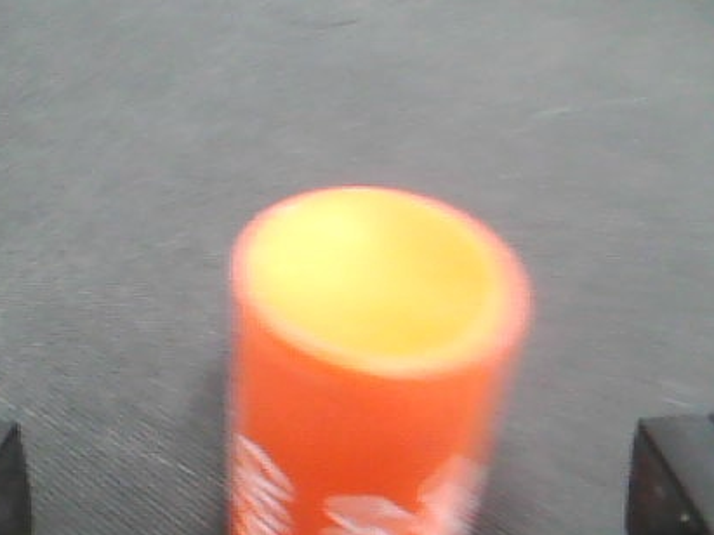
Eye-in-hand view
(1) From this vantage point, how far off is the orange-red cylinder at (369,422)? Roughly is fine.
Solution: Roughly 11cm
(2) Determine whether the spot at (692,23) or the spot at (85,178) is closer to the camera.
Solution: The spot at (85,178)
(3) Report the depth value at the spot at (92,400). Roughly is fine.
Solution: Roughly 19cm
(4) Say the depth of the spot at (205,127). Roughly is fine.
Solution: Roughly 28cm
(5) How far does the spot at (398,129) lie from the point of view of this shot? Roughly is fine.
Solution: Roughly 30cm
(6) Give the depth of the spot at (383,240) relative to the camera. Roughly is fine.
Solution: Roughly 13cm
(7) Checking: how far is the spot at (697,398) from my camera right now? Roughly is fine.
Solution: Roughly 22cm
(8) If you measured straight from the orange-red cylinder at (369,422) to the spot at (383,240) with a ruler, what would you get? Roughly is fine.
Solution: Roughly 3cm
